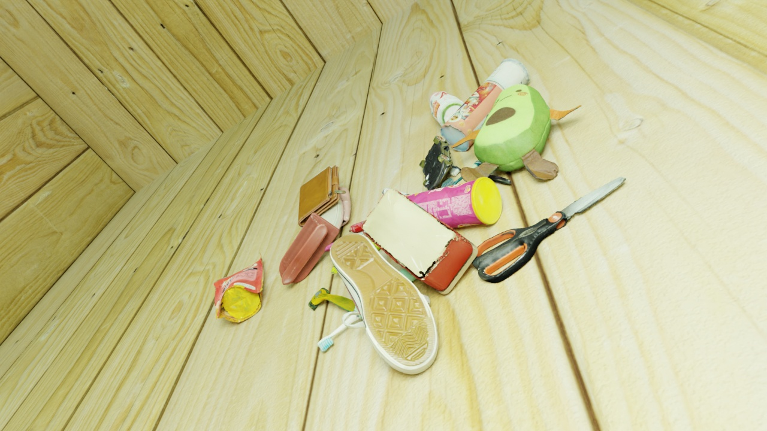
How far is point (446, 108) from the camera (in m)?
1.203
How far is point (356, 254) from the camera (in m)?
0.968
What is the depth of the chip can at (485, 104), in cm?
110.2
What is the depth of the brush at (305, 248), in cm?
105.1
